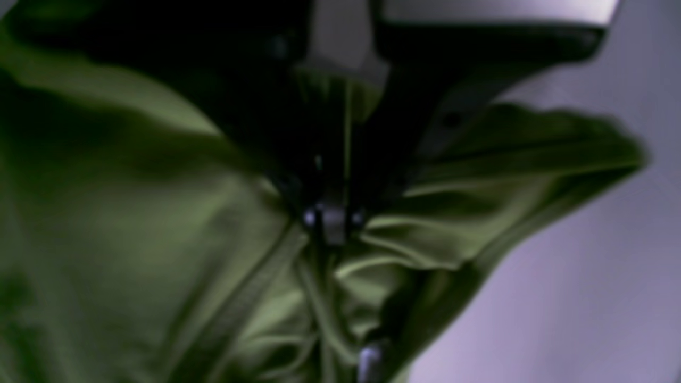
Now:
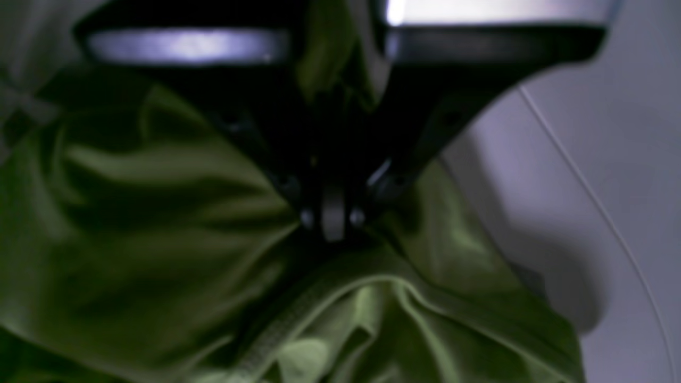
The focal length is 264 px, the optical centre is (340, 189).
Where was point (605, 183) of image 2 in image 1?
[565, 87]
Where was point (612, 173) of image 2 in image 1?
[567, 77]
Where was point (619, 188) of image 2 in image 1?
[577, 87]
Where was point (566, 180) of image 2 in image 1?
[538, 95]
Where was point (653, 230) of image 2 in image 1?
[616, 109]
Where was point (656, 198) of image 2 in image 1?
[608, 84]
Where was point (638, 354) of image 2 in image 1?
[651, 211]
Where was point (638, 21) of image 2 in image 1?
out of view
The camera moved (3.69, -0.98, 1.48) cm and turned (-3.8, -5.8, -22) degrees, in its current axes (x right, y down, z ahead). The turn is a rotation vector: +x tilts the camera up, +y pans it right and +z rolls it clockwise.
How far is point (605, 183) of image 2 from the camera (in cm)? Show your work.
Match in image 1: (565, 87)
Lens distortion: too large to triangulate
Estimated depth ≈ 13.2 cm
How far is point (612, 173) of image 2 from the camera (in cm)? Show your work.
Match in image 1: (567, 77)
Lens distortion: too large to triangulate
Estimated depth ≈ 13.1 cm
